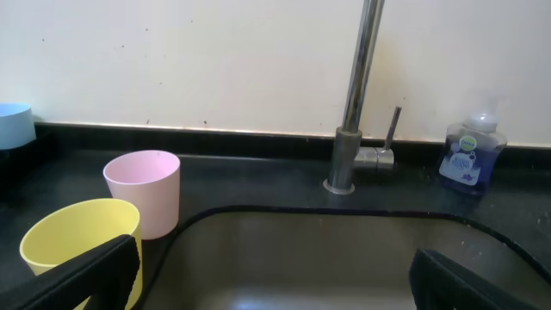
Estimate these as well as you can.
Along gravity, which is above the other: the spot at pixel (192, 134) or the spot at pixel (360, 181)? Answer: spot at pixel (192, 134)
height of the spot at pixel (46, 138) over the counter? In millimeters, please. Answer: 37
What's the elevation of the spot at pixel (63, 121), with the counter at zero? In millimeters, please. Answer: 53
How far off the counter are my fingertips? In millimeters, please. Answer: 170
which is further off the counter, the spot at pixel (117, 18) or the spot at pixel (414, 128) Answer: spot at pixel (117, 18)
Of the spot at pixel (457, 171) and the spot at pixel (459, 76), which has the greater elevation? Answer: spot at pixel (459, 76)
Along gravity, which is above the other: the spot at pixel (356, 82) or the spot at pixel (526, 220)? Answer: spot at pixel (356, 82)
